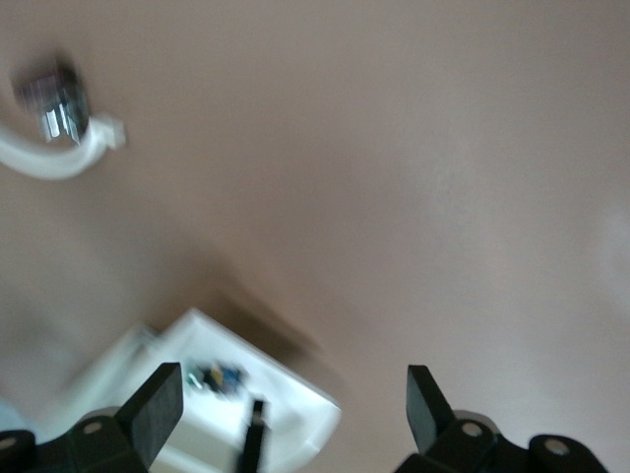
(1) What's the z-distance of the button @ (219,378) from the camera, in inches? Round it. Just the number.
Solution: 24
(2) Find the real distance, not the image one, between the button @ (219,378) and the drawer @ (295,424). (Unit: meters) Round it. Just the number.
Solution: 0.14
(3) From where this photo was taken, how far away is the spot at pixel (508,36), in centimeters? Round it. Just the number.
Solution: 34
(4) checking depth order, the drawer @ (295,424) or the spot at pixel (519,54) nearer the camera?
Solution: spot at pixel (519,54)
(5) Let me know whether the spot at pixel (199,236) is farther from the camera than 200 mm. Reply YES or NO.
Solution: YES
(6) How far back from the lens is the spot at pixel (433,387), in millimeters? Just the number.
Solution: 131
